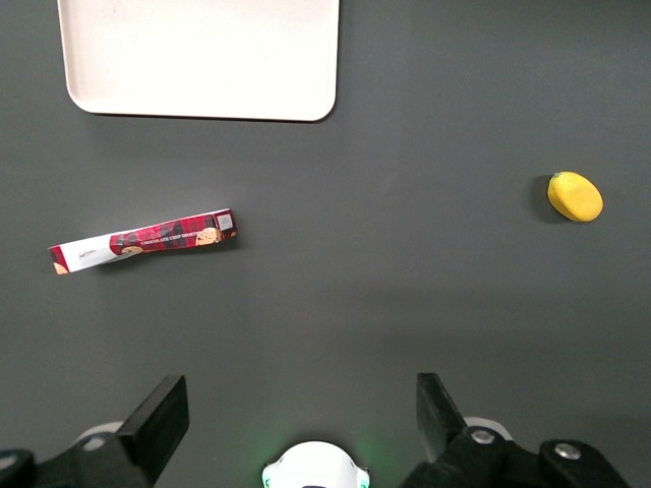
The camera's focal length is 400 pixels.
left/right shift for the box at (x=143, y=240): 23.0cm to the left
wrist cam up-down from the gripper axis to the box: 0.4cm up
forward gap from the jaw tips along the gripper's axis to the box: 36.4cm
